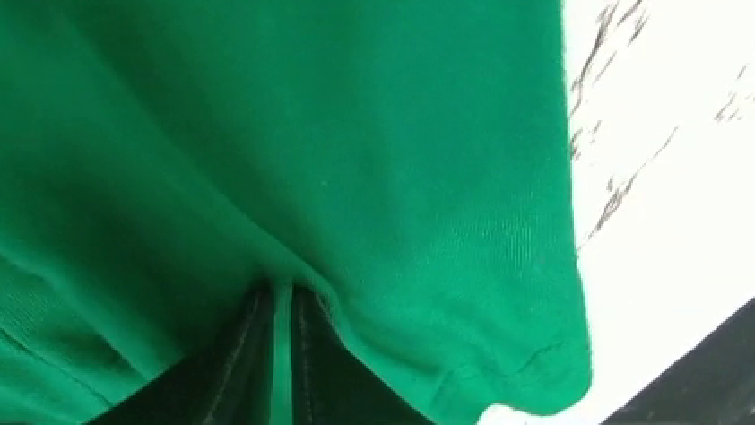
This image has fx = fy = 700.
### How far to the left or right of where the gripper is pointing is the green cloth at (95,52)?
Left 1.0 in.

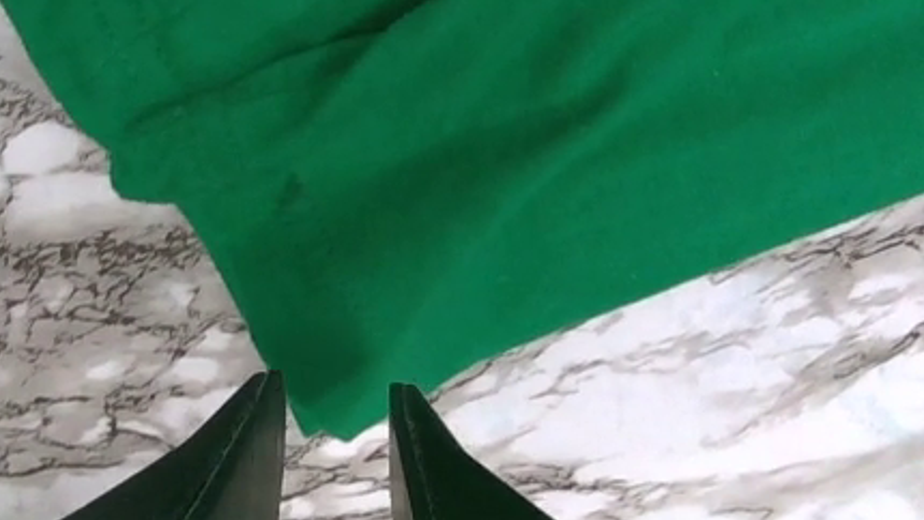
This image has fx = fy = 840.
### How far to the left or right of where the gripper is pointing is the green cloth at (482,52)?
Right 1.1 in.

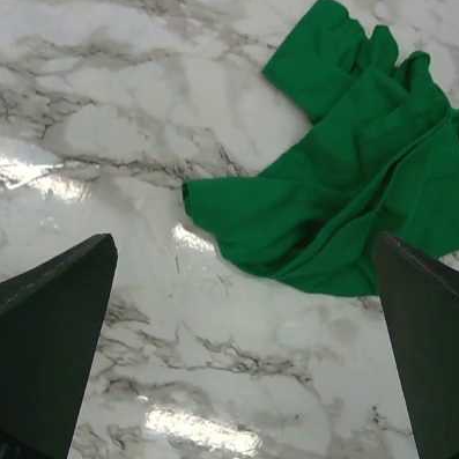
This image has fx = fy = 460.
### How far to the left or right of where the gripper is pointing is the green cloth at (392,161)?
Right 4.1 in.

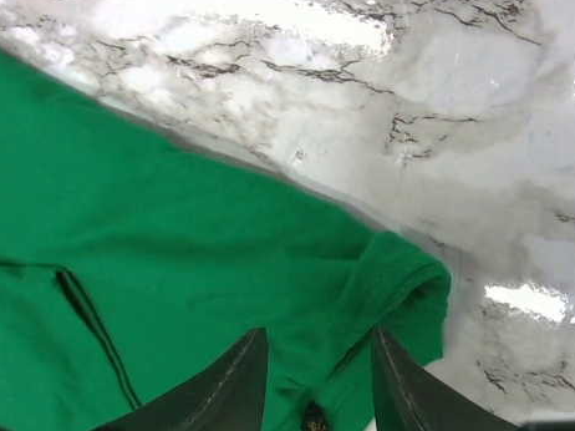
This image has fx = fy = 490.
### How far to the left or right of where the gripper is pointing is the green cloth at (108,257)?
Left 3.7 in.

